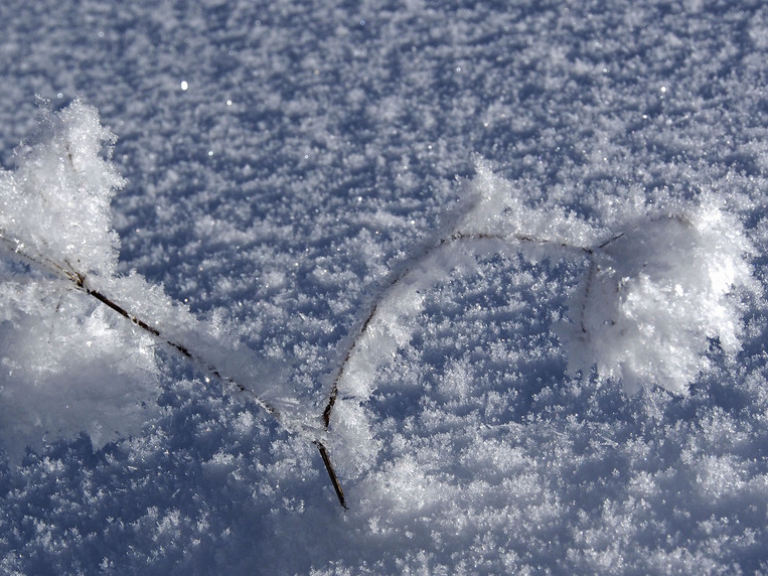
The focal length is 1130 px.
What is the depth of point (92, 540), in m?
0.177
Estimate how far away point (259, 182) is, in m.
0.229
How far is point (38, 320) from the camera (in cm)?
17.4
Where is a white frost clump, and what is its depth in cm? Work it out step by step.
Pixel: (38, 307)
Edge pixels: (47, 117), (50, 437)
Apparent size = √((50 - 47)² + (437 - 117)²) = 320 px
Physical size ≈ 4.9 cm
Depth = focal length · physical size / apparent size = 1130 · 4.9 / 320 = 17.3 cm
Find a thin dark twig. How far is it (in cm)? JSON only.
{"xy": [174, 345], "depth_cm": 16.8}
